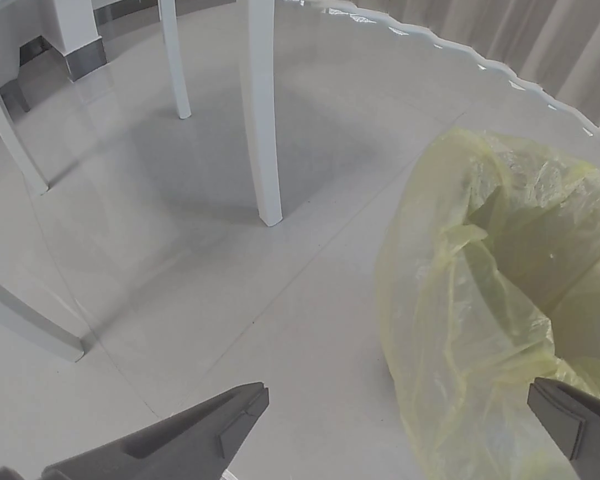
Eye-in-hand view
Point x=337, y=99 is farther from the camera than point x=310, y=205 by 19.4 centimeters.
In this image, the depth of point x=389, y=394 is roughly 30.3 centimeters.
Of point x=429, y=124 and point x=322, y=463, the one farther from the camera is point x=429, y=124.
Point x=591, y=252 appears at a camera distance of 16.8 centimeters.
The z-distance from the camera to point x=263, y=3 is 21.0 centimeters.
Point x=429, y=124 and point x=591, y=252 are 54.3 centimeters apart.
